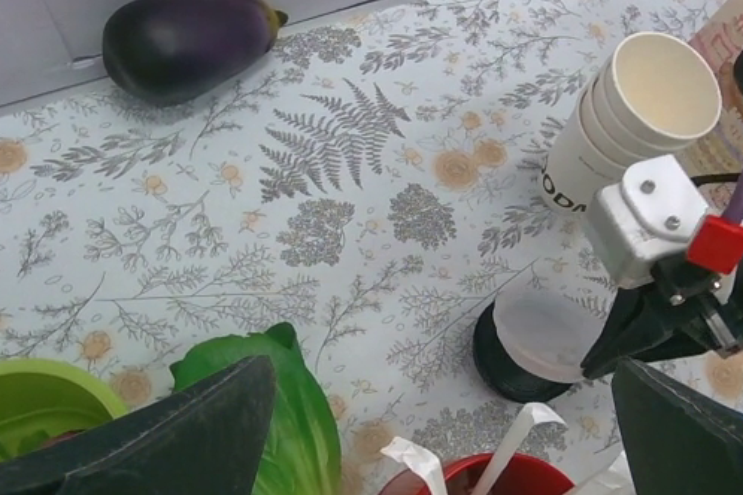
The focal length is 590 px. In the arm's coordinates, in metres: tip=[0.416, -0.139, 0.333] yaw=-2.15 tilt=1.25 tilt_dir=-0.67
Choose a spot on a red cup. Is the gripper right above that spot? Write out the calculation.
Red cup: at (528, 485)
Spot straight below the gripper: (339, 464)
Offset right in the image ≈ 0.102 m
Offset up in the image ≈ -0.016 m
Image right, in the arm's axes = (cos(yaw), sin(yaw)) = (cos(-2.15), sin(-2.15)) = (-0.547, -0.837)
Image up, in the arm's axes = (-sin(yaw), cos(yaw)) = (0.837, -0.547)
Move = offset right * image right + offset up * image up = 0.102 * (-0.547, -0.837) + (-0.016) * (0.837, -0.547) = (-0.069, -0.077) m
New position = tip + move = (0.416, -0.139) + (-0.069, -0.077) = (0.347, -0.216) m
Length of the move = sqrt((-0.069)^2 + (-0.077)^2) = 0.103 m
Lined up (within 0.02 m)? 0.103 >= 0.02, so no
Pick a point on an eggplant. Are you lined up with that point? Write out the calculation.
Eggplant: at (173, 45)
Spot straight below the gripper: (339, 464)
Offset right in the image ≈ -0.144 m
Offset up in the image ≈ 0.290 m
Image right, in the arm's axes = (cos(yaw), sin(yaw)) = (cos(-2.15), sin(-2.15)) = (-0.547, -0.837)
Image up, in the arm's axes = (-sin(yaw), cos(yaw)) = (0.837, -0.547)
Move = offset right * image right + offset up * image up = -0.144 * (-0.547, -0.837) + 0.290 * (0.837, -0.547) = (0.321, -0.038) m
New position = tip + move = (0.416, -0.139) + (0.321, -0.038) = (0.737, -0.177) m
Length of the move = sqrt(0.321^2 + (-0.038)^2) = 0.323 m
Lined up (within 0.02 m)? 0.323 >= 0.02, so no
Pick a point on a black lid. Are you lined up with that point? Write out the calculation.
Black lid: at (499, 370)
Spot straight below the gripper: (339, 464)
Offset right in the image ≈ 0.118 m
Offset up in the image ≈ 0.075 m
Image right, in the arm's axes = (cos(yaw), sin(yaw)) = (cos(-2.15), sin(-2.15)) = (-0.547, -0.837)
Image up, in the arm's axes = (-sin(yaw), cos(yaw)) = (0.837, -0.547)
Move = offset right * image right + offset up * image up = 0.118 * (-0.547, -0.837) + 0.075 * (0.837, -0.547) = (-0.002, -0.140) m
New position = tip + move = (0.416, -0.139) + (-0.002, -0.140) = (0.414, -0.279) m
Length of the move = sqrt((-0.002)^2 + (-0.140)^2) = 0.140 m
Lined up (within 0.02 m)? 0.140 >= 0.02, so no
